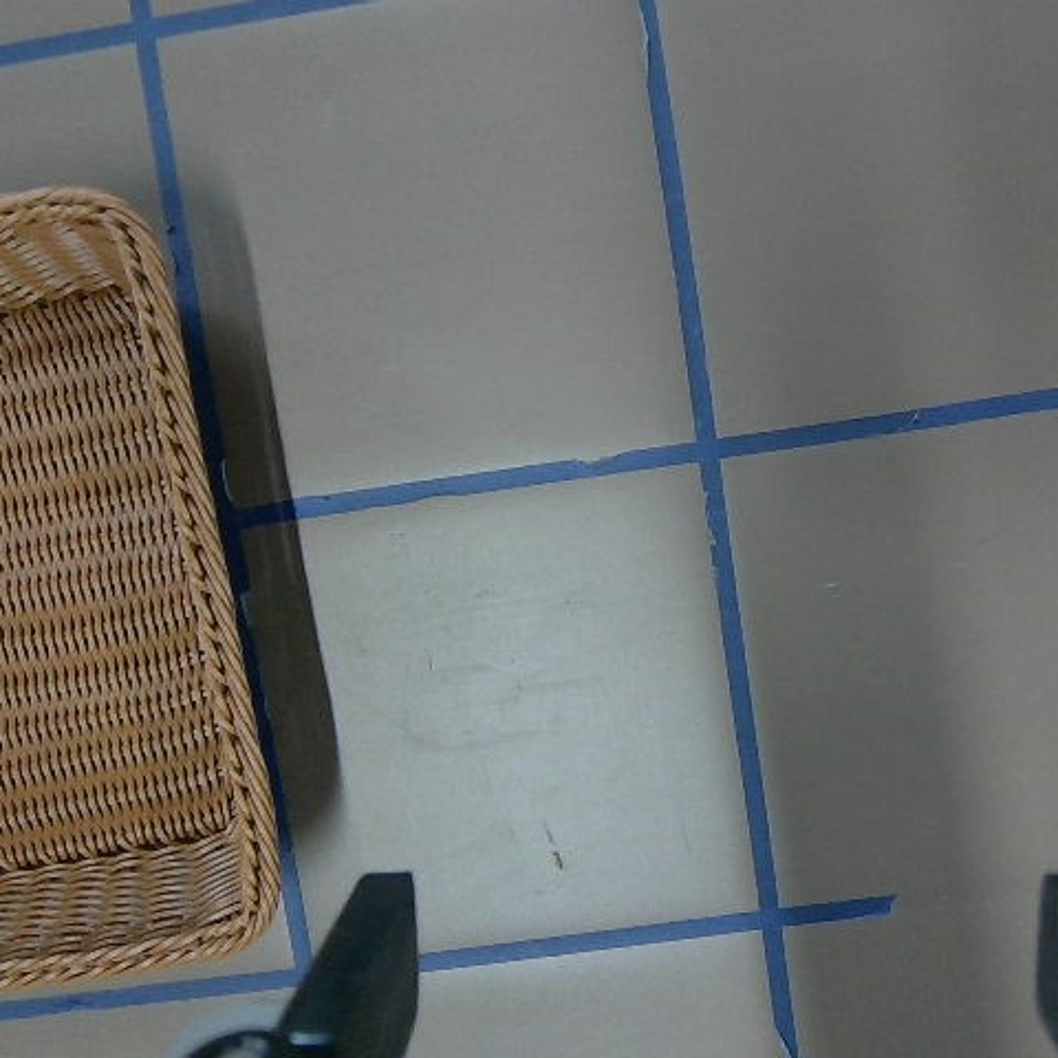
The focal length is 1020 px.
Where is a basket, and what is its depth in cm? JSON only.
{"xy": [102, 836], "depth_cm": 50.5}
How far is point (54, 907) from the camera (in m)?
0.49
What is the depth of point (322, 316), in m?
0.49
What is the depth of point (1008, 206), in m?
0.48
